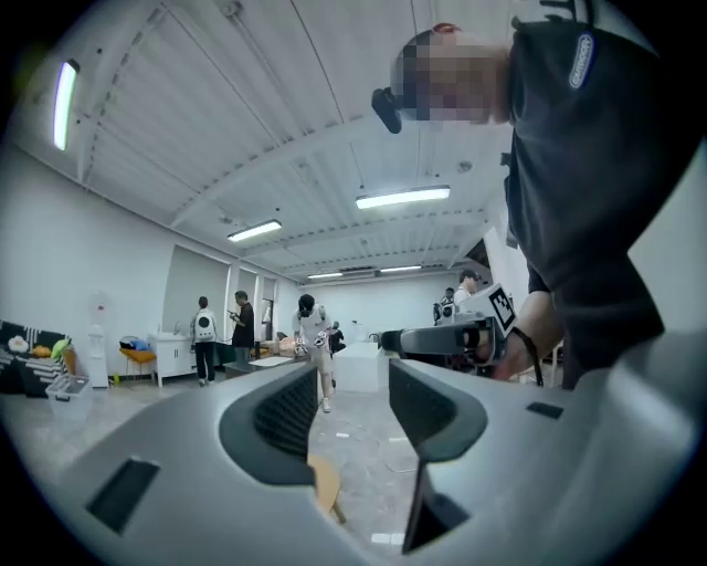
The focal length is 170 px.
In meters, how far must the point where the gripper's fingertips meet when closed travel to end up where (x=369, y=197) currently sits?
2.074

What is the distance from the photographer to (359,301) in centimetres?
496.1

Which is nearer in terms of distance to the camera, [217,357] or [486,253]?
[217,357]

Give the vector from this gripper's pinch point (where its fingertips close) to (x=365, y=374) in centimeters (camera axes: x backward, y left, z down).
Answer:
(-224.9, -16.5, 136.2)

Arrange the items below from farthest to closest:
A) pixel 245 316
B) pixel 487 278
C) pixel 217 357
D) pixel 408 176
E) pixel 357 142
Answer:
pixel 487 278 > pixel 217 357 > pixel 245 316 > pixel 408 176 > pixel 357 142

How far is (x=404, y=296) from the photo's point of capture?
4.719 metres

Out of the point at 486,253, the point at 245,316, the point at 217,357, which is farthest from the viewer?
the point at 486,253

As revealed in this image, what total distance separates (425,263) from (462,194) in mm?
2589

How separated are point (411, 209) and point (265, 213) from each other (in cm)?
243.4

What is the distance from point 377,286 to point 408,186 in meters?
3.202

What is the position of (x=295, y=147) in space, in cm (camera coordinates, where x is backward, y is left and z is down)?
(-130.4, 56.2, -129.8)

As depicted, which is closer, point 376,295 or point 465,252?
point 465,252

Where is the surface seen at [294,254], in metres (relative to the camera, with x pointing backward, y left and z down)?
(-4.229, 1.567, -0.716)

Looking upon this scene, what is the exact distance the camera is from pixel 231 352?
101.89 inches

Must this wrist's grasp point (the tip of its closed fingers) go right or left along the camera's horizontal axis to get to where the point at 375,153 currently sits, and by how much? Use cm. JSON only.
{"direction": "right", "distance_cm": 22.3}

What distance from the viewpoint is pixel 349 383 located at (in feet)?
7.788

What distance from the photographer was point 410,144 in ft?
4.623

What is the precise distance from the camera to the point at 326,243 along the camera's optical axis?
374.0 cm

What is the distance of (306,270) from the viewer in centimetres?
482.6

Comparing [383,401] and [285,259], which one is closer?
[383,401]

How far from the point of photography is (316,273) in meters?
4.872

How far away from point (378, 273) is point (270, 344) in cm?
350.3

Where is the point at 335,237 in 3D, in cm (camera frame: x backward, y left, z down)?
(-315.7, 35.9, -87.0)

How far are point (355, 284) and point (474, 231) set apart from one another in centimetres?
340.7

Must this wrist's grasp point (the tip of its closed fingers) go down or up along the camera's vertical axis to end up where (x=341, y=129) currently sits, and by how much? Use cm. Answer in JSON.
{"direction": "up", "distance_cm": 142.8}

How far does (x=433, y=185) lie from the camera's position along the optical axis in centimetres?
198.7

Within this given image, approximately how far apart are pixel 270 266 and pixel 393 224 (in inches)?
143.86
